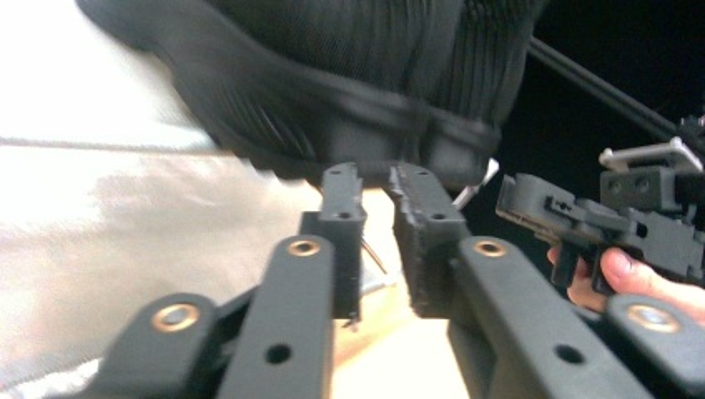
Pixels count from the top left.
What's the extra depth of the spot at pixel column 366, row 344 beyond the spot at pixel column 456, row 241 (centimetres)?
=> 28.6 centimeters
What's the extra depth of the spot at pixel column 531, row 150 beyond the spot at pixel column 318, row 251 (centimetres)?
=> 113.5 centimeters
What's the extra depth of the spot at pixel column 669, row 57 beyond the spot at pixel column 368, row 268 (centimetres)?
=> 51.1 centimeters
What's the distance from my viewpoint to the spot at pixel column 263, row 178 (centimetres)?
=> 49.5 centimeters
